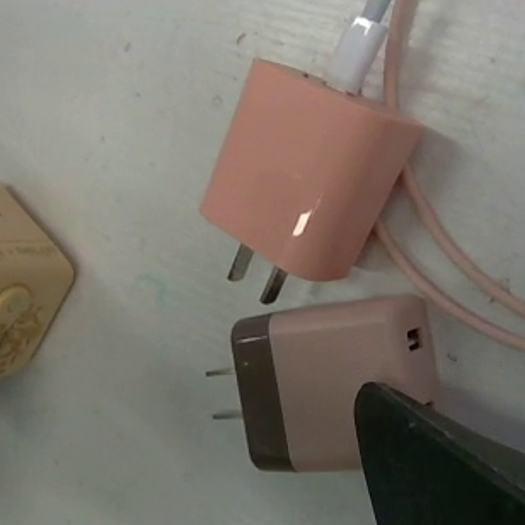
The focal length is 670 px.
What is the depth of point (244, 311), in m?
0.202
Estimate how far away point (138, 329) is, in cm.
22.9
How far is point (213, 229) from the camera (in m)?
0.207
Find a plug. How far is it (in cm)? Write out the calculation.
Pixel: (302, 360)
Opposite edges: (240, 401), (436, 371)
Span in pixels = √((436 - 240)² + (401 - 371)²) = 198 px
True span ≈ 4.8 cm
Distance from the camera = focal length · true span / span in pixels = 670 · 4.8 / 198 = 16.2 cm
